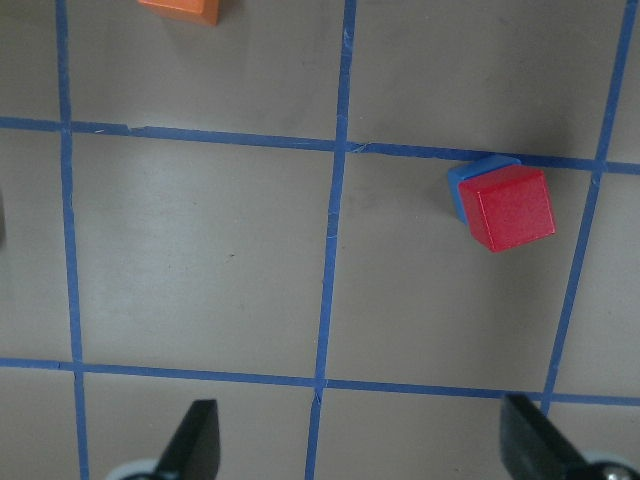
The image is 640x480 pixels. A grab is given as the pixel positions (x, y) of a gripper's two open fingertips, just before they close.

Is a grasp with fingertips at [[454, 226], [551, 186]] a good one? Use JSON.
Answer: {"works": true}

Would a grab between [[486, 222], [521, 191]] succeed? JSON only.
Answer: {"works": false, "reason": "too_narrow"}

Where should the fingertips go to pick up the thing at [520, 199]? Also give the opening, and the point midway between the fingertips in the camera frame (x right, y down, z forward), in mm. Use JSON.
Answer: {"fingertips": [[452, 223], [550, 180]], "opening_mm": 82, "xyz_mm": [141, -30, 366]}

